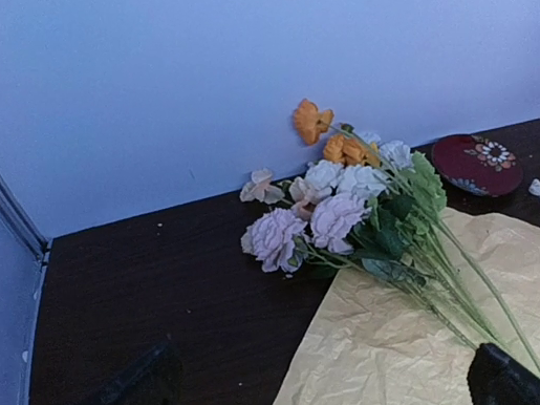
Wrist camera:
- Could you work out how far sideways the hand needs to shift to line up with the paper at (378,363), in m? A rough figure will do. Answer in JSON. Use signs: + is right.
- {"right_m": 0.05}
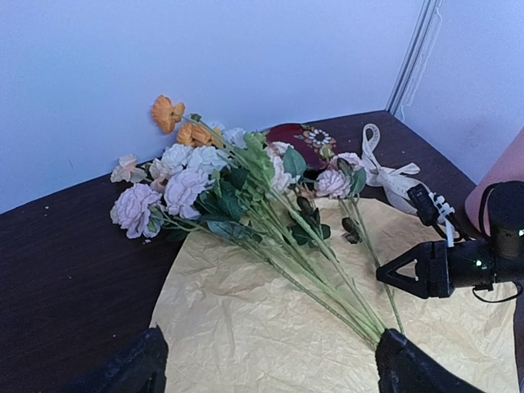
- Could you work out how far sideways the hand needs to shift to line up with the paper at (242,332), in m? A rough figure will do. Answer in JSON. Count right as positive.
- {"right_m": -0.03}
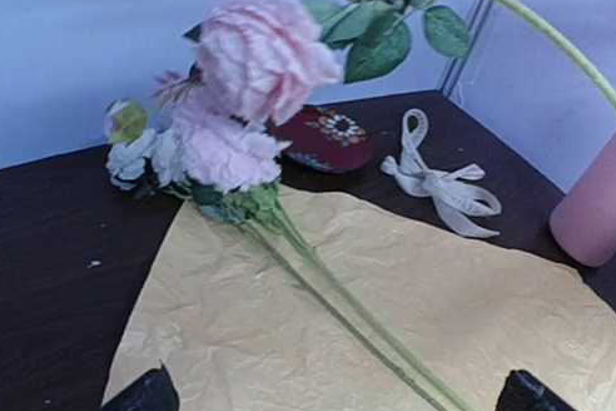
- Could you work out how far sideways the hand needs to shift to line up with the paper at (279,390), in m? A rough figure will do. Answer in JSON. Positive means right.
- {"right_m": -0.05}
